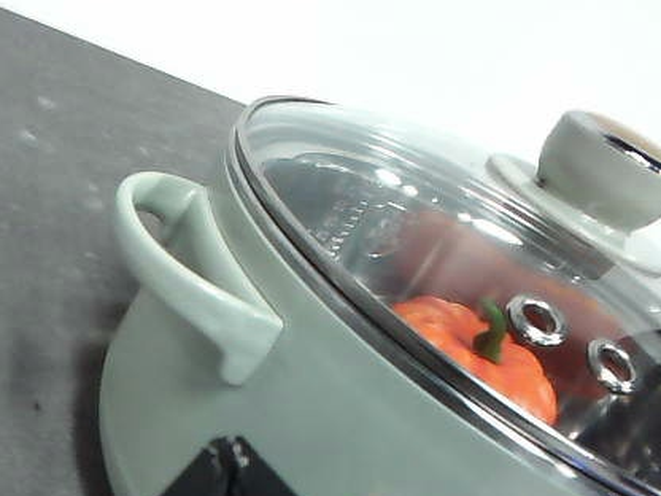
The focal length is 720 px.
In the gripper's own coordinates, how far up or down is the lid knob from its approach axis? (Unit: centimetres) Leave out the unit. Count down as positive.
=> -3.5
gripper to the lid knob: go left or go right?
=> right
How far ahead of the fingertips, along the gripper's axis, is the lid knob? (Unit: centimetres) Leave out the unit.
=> 11.6
